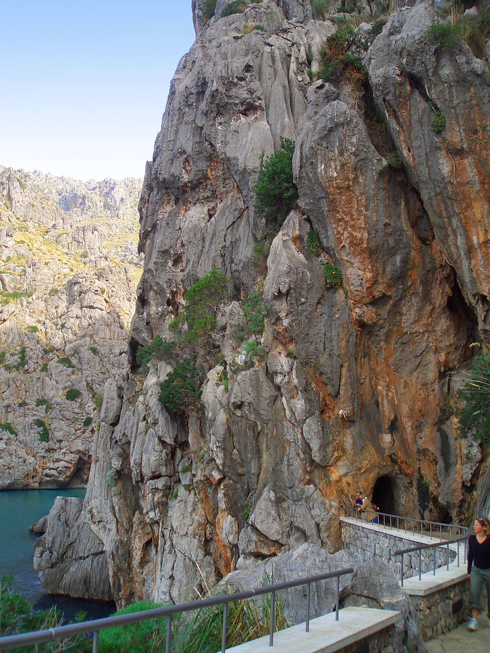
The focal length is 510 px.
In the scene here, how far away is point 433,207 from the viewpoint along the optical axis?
67.9 ft

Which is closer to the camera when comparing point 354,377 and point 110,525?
point 354,377

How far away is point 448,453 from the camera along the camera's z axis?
21.4 meters

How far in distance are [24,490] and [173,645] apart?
77.7m

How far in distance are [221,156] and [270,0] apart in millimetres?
16406

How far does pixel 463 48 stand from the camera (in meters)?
19.5

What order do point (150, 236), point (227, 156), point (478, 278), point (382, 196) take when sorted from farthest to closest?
point (150, 236) > point (227, 156) > point (382, 196) > point (478, 278)

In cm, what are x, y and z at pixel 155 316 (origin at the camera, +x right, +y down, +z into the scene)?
(-666, -74, 3841)

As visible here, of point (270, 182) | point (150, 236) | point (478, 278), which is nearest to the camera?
point (478, 278)

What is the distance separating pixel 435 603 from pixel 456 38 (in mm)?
19853

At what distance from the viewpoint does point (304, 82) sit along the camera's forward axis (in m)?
35.2

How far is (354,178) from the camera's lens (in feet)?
76.2

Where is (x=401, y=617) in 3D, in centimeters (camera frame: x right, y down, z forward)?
(205, 380, 672)

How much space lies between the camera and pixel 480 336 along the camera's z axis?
871 inches

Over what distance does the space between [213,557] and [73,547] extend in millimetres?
21008

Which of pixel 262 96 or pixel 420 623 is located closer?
pixel 420 623

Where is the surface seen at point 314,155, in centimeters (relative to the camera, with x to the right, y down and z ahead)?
(323, -797, 2397)

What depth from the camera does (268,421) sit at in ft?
76.9

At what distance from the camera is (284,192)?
27391 mm

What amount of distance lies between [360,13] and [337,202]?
18.8 m

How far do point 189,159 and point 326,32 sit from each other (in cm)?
1274

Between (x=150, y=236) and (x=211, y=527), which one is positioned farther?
(x=150, y=236)

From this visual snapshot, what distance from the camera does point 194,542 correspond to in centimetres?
2572
